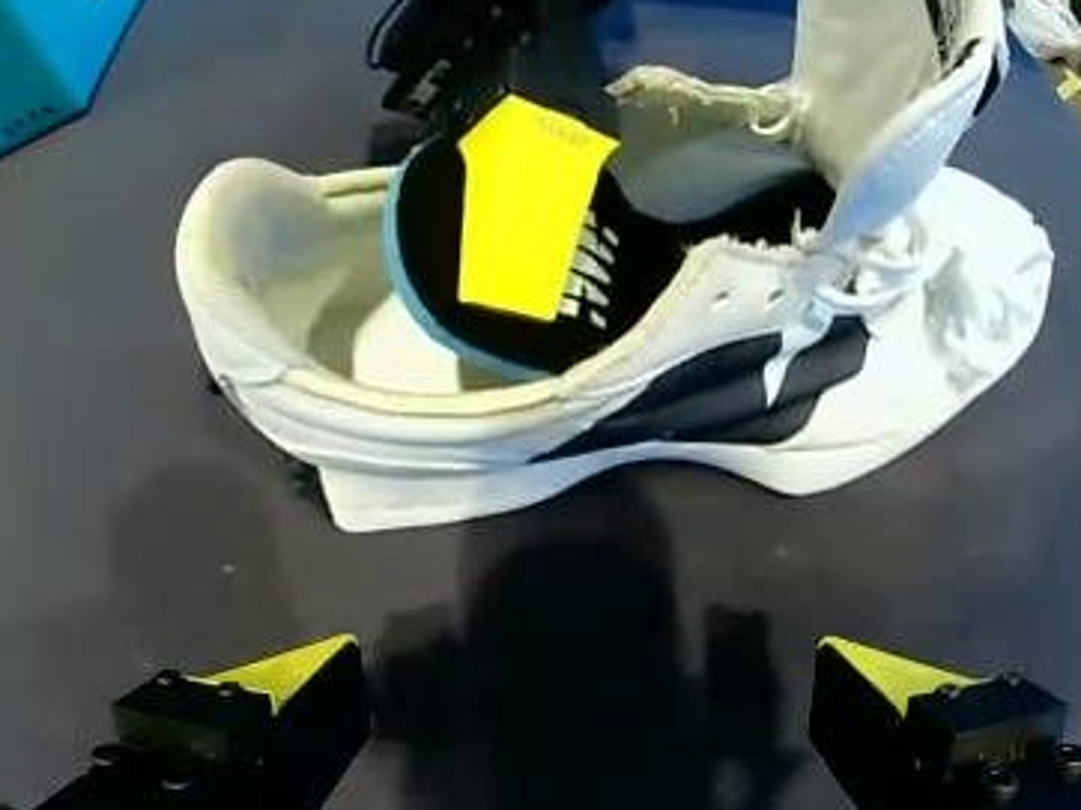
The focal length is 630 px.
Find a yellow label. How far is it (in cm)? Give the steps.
Pixel: (512, 213)
Endpoints: (464, 191), (580, 231)
Apparent span = √((580 - 464)² + (231 - 191)²) = 123 px
Real span ≈ 2.4 cm
Distance from the camera = focal length · real span / apparent span = 630 · 2.4 / 123 = 12.3 cm
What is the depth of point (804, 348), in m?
0.151
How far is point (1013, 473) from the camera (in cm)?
21.7
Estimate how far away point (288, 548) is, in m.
0.199
